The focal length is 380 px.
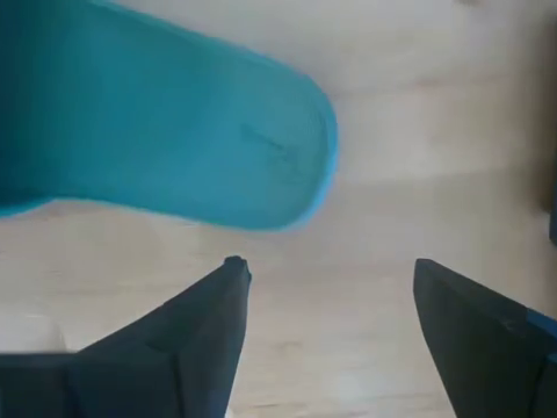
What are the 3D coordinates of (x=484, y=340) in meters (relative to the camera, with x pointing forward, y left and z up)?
(0.069, -0.039, -0.025)

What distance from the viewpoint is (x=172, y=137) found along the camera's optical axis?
0.199m

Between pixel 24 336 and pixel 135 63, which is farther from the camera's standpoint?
pixel 24 336

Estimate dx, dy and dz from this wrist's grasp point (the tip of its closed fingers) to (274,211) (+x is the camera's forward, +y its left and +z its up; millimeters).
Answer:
(99, 19, 17)

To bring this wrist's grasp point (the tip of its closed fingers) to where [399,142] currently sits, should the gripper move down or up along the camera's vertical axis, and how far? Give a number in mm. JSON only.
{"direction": "up", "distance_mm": 53}

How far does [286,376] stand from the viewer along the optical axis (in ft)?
0.801

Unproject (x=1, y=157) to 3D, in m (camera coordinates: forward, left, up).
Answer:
(0.207, 0.145, 0.027)

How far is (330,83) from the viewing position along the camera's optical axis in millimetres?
185

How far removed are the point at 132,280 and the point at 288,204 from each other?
0.353 feet

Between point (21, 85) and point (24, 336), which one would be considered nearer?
point (21, 85)

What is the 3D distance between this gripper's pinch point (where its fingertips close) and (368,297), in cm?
12.5

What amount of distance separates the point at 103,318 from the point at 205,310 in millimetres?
206

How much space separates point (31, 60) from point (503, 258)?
270 millimetres

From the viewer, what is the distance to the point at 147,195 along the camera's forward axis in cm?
21.1

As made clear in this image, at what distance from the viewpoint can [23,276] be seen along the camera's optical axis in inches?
9.41

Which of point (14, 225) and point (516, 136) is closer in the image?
point (516, 136)

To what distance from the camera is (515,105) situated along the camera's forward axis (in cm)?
18.1

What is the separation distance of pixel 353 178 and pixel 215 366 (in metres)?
0.142

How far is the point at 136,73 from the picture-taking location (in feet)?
0.629

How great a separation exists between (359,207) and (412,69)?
2.92 inches

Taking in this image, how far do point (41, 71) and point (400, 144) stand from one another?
0.185 meters

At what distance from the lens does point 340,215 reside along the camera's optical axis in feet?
0.677

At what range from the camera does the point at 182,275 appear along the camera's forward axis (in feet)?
0.748

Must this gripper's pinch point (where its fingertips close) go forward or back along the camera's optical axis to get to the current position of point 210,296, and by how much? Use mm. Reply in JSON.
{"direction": "back", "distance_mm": 30}

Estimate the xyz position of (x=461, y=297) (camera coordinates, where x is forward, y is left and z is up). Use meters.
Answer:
(0.076, -0.038, -0.019)
